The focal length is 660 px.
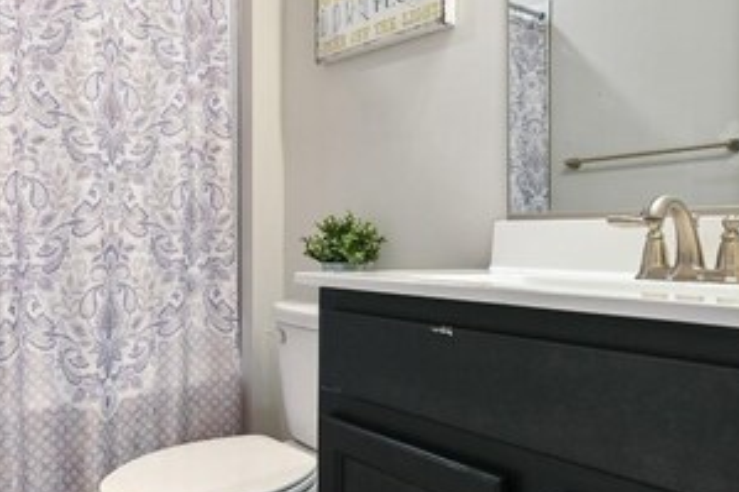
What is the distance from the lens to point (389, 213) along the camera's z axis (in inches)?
66.3

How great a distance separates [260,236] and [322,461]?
3.11 feet

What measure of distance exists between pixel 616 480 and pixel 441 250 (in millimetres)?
845

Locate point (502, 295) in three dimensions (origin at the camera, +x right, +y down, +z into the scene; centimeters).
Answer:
(15, 6, 86)

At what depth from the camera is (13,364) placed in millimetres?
1495

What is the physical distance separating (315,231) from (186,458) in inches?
28.6

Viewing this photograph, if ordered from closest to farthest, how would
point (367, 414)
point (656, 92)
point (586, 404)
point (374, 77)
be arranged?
1. point (586, 404)
2. point (367, 414)
3. point (656, 92)
4. point (374, 77)

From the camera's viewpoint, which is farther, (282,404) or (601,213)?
(282,404)

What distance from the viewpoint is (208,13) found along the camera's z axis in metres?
1.89

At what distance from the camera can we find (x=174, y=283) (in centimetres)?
181

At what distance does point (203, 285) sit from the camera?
188 cm

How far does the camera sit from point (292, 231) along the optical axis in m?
1.97

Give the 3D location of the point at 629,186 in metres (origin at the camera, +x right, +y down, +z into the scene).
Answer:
(0.46, -0.11, 1.30)

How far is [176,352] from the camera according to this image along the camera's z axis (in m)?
1.81

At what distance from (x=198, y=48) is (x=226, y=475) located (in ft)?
3.92

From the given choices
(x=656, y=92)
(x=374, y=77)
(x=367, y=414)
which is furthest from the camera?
(x=374, y=77)

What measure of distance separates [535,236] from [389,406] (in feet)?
1.73

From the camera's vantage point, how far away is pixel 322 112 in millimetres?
1852

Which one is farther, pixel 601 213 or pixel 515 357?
pixel 601 213

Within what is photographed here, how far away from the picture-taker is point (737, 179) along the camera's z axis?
117 centimetres

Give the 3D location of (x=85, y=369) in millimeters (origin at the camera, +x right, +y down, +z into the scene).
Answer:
(-754, 325, 1628)

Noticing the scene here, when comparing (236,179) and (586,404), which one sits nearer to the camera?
(586,404)

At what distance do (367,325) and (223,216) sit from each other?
1.00 m
